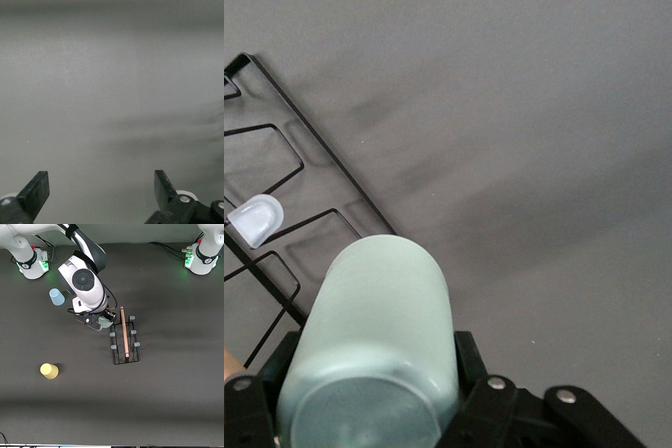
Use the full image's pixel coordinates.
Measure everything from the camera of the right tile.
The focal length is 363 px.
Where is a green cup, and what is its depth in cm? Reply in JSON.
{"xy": [374, 344], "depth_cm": 10.5}
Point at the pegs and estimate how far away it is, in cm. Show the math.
Location: (255, 220)
Opposite edges: (245, 202), (272, 233)
Size in the image = √((272 − 245)² + (233 − 202)²) = 41 px
Real size ≈ 2.0 cm
Distance from the camera = focal length × real size / size in the image = 363 × 2.0 / 41 = 17.7 cm
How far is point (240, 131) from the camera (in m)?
0.31
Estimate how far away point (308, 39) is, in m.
0.28
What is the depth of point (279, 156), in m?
0.32
